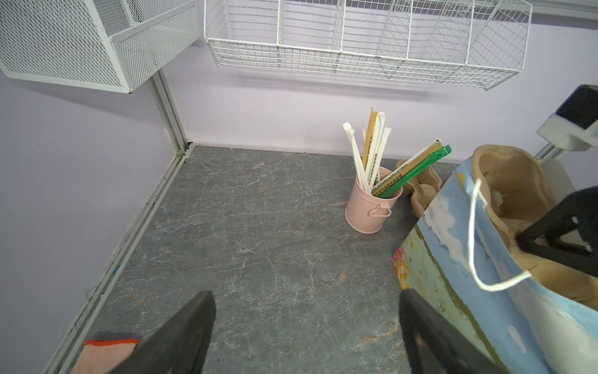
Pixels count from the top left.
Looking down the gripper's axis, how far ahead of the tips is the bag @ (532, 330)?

4.9 centimeters

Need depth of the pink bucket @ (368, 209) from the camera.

43.1 centimeters

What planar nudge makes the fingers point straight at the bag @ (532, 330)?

right 20.8 centimeters, then down 10.7 centimeters

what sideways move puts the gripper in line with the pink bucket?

right 13.9 centimeters

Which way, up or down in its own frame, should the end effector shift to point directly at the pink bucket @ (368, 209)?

down

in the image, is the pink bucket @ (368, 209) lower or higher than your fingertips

higher

